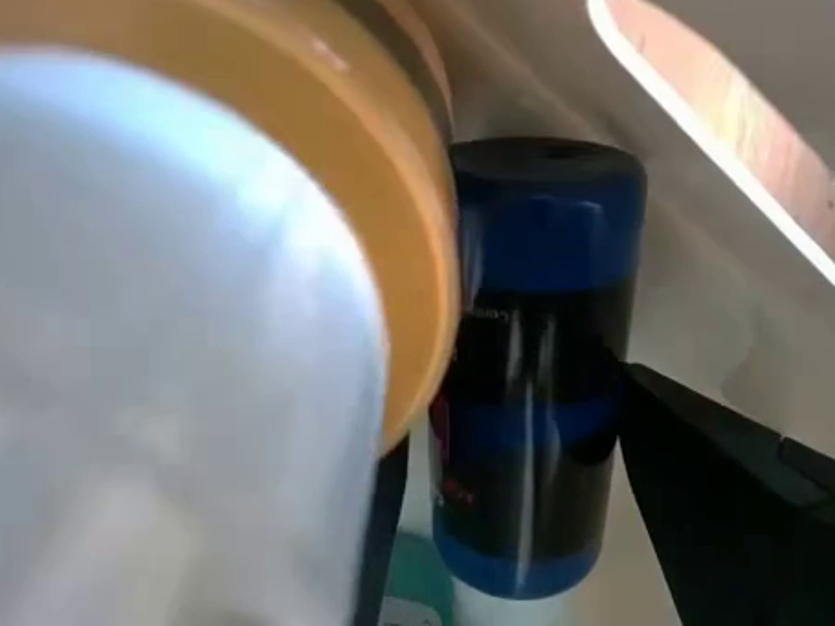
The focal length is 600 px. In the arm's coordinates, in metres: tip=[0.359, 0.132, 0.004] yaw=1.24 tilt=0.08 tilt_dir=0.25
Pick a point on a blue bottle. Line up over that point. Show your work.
Blue bottle: at (525, 362)
Where the gripper would land: (526, 391)
Offset right in the picture ≈ -0.004 m
Offset up in the picture ≈ 0.018 m
Picture right, in the arm's axes = (cos(yaw), sin(yaw)) = (cos(1.24), sin(1.24)) = (0.325, 0.946)
Picture up, in the arm's axes = (-sin(yaw), cos(yaw)) = (-0.946, 0.325)
Move = offset right × picture right + offset up × picture up = -0.004 × (0.325, 0.946) + 0.018 × (-0.946, 0.325) = (-0.018, 0.002) m
New position = tip + move = (0.359, 0.132) + (-0.018, 0.002) = (0.341, 0.134) m
Length of the move = √((-0.018)² + 0.002²) = 0.018 m
Lined up to begin with (within 0.02 m)? 0.018 < 0.02, so yes
